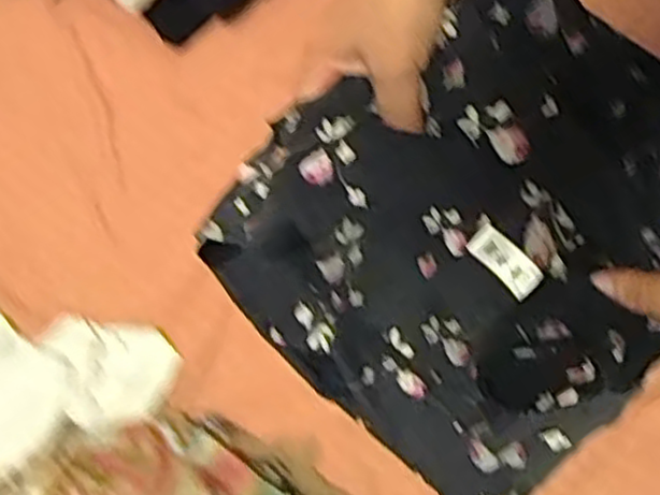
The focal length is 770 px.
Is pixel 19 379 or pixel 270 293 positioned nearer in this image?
pixel 270 293

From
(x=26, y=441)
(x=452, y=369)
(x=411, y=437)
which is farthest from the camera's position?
(x=26, y=441)

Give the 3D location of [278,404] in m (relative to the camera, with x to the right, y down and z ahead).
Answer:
(-0.038, 0.115, 0.600)

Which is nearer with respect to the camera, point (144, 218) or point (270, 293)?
point (270, 293)

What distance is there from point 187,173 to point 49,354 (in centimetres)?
17.1

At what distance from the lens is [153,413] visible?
0.595m

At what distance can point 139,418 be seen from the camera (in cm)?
59.5

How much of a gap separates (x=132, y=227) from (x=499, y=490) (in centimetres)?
33.8

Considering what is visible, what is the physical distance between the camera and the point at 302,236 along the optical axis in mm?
376

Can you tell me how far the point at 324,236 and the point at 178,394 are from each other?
10.68 inches

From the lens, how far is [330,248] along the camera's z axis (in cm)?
38.2

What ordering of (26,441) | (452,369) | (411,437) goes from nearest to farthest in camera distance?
(452,369) < (411,437) < (26,441)

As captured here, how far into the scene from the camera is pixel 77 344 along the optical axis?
60.7 cm

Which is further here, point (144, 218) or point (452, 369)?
point (144, 218)

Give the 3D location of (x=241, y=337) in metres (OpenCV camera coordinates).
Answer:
(-0.067, 0.066, 0.602)

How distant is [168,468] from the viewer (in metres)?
0.572

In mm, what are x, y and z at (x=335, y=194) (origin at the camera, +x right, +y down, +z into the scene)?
(3, -26, 376)

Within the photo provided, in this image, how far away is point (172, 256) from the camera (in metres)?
0.607

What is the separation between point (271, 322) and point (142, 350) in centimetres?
18.6

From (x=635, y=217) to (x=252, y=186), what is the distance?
0.195 meters

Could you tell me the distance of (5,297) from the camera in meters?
0.610

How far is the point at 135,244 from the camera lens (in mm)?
609

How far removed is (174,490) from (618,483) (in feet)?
1.053
